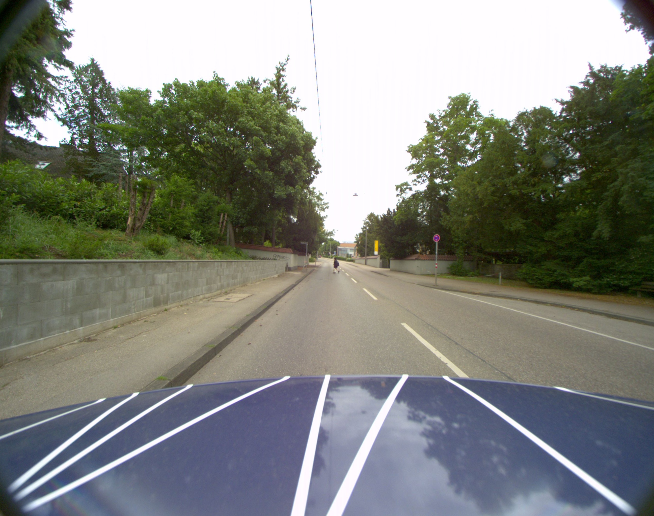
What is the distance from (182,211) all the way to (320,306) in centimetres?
733

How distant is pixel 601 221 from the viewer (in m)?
9.27

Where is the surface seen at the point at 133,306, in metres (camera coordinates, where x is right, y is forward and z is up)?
(-3.91, 4.61, -0.92)

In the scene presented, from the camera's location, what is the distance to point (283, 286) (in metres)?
12.1

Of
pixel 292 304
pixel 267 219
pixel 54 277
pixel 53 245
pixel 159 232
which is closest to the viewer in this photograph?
pixel 54 277

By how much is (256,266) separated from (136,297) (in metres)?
7.90

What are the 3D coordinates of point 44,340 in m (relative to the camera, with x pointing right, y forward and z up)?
(-3.91, 3.17, -1.10)

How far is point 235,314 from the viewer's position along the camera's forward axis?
614 centimetres

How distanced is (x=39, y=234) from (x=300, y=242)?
19912mm

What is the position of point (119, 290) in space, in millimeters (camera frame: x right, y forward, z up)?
(-3895, 4286, -558)

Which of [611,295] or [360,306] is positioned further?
[611,295]

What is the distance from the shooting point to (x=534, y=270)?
12.4m

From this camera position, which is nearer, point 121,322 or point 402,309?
point 121,322

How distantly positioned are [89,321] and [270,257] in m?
19.3

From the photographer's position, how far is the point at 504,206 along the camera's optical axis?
49.4ft

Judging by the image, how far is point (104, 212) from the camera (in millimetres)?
8003

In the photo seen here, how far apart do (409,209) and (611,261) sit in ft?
49.9

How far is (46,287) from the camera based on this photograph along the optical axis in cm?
318

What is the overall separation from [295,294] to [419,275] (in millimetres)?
15551

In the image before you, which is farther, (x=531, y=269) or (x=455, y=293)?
(x=531, y=269)

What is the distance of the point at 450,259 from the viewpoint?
22440 millimetres

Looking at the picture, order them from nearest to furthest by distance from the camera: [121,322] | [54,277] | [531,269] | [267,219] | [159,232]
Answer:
[54,277]
[121,322]
[159,232]
[531,269]
[267,219]

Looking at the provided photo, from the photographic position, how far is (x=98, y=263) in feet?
17.2
